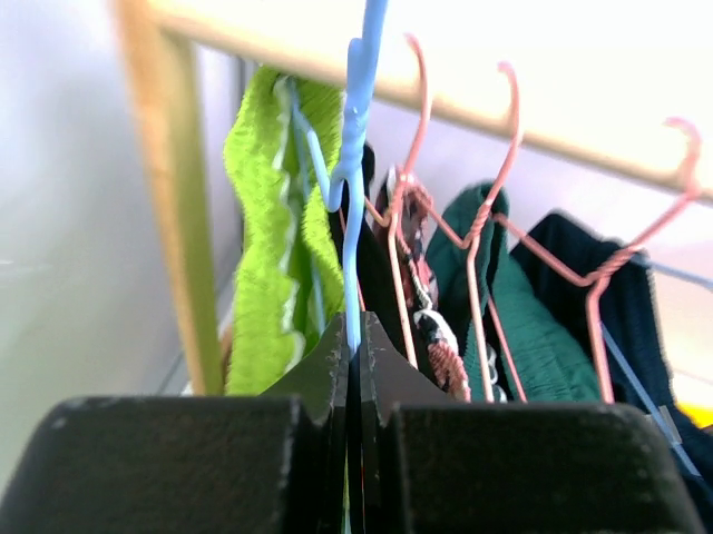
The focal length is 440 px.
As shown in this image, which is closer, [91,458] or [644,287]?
[91,458]

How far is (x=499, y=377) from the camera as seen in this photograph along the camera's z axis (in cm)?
39.0

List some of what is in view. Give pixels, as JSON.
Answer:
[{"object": "green shorts", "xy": [262, 279]}, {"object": "blue hanger", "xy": [354, 167]}]

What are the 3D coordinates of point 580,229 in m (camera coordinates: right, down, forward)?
(0.214, -0.040, 0.419)

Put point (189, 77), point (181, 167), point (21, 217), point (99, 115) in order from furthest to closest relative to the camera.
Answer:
point (99, 115)
point (21, 217)
point (181, 167)
point (189, 77)

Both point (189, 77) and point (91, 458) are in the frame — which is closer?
point (91, 458)

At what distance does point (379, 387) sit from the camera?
0.272 ft

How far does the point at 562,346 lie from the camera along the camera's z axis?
15.82 inches

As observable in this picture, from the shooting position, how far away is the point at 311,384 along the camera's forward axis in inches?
3.35

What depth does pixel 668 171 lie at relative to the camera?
0.207 meters

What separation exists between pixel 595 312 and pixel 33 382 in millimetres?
510

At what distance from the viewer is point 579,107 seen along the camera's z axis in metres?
0.203

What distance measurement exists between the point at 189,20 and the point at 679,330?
0.878m

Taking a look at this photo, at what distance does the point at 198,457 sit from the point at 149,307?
595 millimetres

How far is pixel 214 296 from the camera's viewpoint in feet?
1.284

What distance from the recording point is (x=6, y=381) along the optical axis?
35.3cm

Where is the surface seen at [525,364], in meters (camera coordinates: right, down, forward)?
(0.149, 0.085, 0.392)

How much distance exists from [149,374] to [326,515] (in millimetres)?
647
